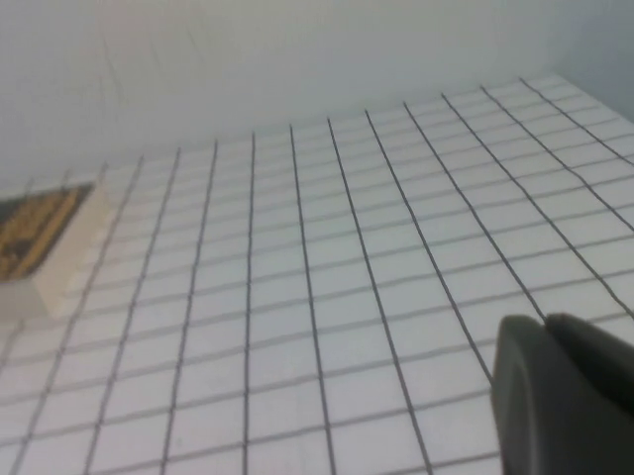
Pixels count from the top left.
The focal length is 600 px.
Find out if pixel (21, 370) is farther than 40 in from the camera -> No.
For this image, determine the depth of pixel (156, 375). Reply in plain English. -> Depth: 15.9 in.
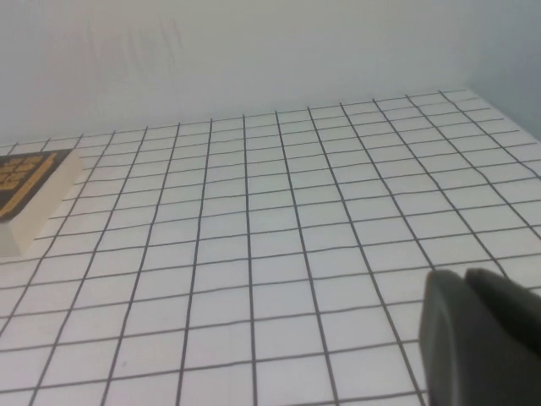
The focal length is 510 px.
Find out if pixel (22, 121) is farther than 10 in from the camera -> Yes.
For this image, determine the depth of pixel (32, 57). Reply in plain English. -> Depth: 27.4 in.
